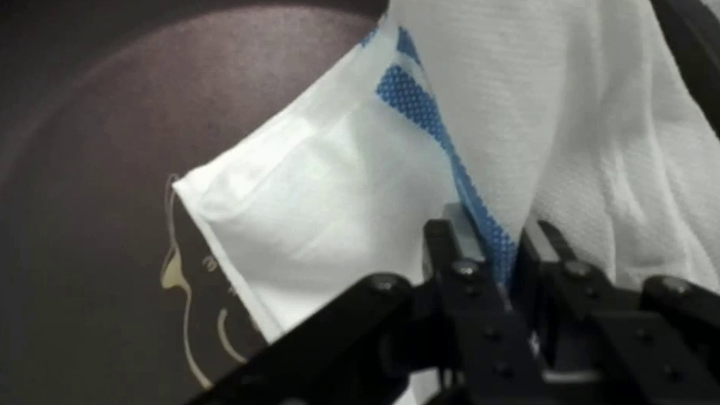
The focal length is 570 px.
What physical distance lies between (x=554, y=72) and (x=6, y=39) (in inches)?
7.76

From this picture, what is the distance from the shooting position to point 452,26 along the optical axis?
14.6 cm

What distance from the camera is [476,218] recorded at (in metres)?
0.158

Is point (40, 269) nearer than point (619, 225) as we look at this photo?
No

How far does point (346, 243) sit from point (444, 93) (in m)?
0.061

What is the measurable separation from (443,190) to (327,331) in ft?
0.256

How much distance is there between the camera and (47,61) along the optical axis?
22.5 centimetres

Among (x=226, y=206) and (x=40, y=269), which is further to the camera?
(x=40, y=269)

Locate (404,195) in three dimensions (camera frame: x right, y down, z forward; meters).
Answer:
(0.014, -0.002, 0.178)

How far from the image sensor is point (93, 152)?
225mm

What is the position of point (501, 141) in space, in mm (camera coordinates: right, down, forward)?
(38, -16, 149)

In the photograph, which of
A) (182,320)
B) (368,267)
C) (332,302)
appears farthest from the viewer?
(182,320)

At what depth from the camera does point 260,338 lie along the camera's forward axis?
21.3 centimetres

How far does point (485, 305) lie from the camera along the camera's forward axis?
110 millimetres

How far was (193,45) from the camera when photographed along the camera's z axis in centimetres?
22.3

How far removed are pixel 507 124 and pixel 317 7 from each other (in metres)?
0.105

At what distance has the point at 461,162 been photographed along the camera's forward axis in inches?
6.08

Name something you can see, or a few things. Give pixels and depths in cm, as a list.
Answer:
- cloth (521,41): 14.4 cm
- pan floor (79,235): 22.4 cm
